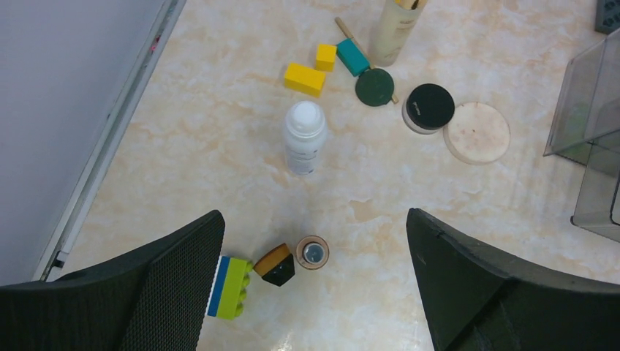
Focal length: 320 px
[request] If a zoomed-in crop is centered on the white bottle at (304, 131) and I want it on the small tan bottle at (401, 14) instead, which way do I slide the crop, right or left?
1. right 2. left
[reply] 1
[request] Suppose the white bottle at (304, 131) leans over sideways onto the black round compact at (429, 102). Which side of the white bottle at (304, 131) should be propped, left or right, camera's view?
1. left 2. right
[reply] 2
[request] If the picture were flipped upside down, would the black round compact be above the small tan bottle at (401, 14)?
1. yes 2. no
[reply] 1
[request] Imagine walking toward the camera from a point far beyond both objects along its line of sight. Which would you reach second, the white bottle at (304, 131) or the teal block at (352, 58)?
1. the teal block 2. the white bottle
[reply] 2
